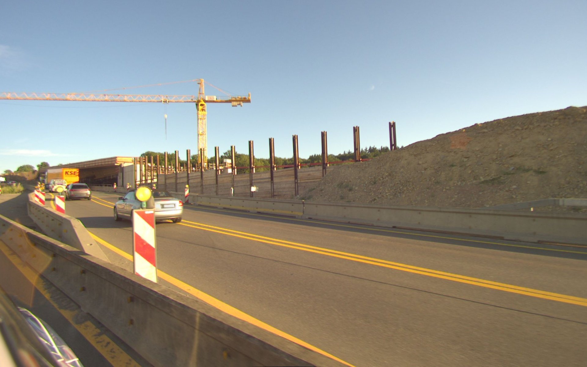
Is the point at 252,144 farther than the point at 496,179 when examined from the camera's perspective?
Yes

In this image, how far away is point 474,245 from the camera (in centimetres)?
768

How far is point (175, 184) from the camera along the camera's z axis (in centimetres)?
4257

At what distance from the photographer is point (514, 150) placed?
14215 mm

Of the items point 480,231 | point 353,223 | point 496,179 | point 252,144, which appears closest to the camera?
point 480,231

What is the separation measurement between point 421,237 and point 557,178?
7.28m

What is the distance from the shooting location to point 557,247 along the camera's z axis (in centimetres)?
713

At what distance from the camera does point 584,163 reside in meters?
11.9

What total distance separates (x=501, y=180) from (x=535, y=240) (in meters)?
6.15

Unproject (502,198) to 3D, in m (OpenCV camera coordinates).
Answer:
(8.49, 0.62, 12.13)

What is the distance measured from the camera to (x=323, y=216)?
12.9 meters

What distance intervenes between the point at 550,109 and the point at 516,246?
521 inches

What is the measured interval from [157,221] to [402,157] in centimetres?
1407

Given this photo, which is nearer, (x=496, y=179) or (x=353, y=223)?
(x=353, y=223)

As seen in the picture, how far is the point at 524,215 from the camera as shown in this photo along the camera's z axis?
318 inches

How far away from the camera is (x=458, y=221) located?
30.2 feet

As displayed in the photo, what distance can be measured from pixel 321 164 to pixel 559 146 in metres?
16.4

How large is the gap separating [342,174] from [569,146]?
11.0 m

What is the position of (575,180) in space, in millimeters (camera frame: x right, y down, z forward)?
(10623, -52, 11314)

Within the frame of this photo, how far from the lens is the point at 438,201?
13.7m

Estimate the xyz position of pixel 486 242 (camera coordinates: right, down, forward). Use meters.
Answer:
(5.17, 1.52, 7.99)

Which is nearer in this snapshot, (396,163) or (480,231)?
(480,231)

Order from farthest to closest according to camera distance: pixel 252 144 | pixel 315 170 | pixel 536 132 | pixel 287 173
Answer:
pixel 252 144
pixel 287 173
pixel 315 170
pixel 536 132
